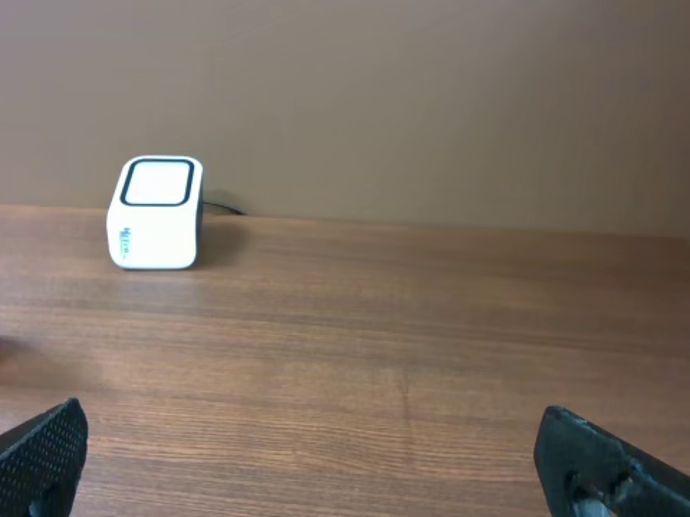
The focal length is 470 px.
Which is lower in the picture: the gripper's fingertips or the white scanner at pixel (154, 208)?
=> In the picture, the gripper's fingertips appear lower than the white scanner at pixel (154, 208).
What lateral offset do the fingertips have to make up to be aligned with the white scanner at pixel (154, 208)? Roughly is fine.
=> For the white scanner at pixel (154, 208): 16cm to the left.
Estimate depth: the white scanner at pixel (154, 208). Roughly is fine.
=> Close to 48cm.
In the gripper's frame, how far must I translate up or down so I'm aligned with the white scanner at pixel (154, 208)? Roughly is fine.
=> The gripper's vertical error to the white scanner at pixel (154, 208), expressed in its own frame, is 8cm down.
